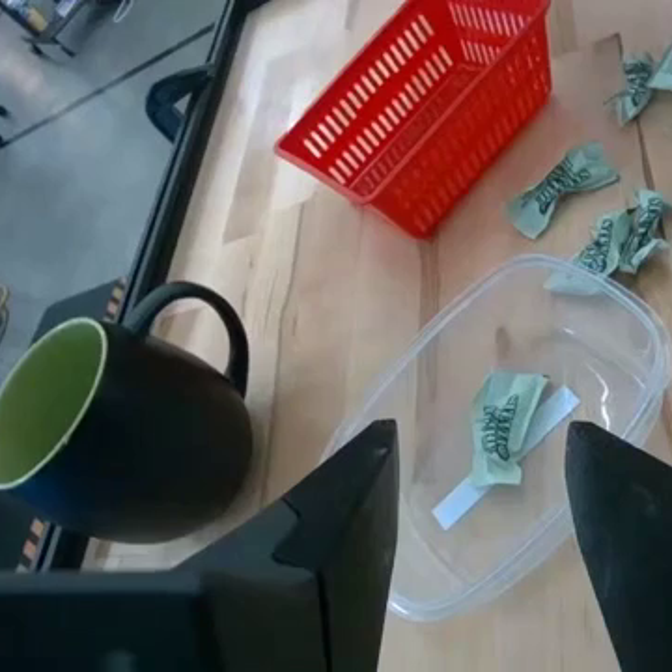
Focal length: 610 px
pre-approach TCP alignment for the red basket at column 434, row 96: 0.8 cm to the left; 7.3 cm up
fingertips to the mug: 21.1 cm
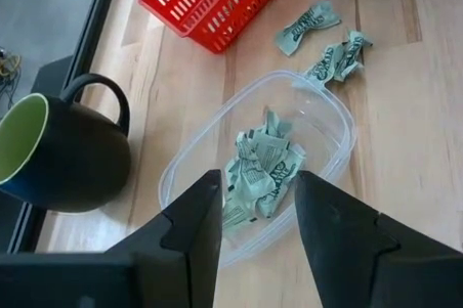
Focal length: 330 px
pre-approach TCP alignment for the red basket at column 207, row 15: 3.1 cm to the left; 4.8 cm up
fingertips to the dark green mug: 21.9 cm
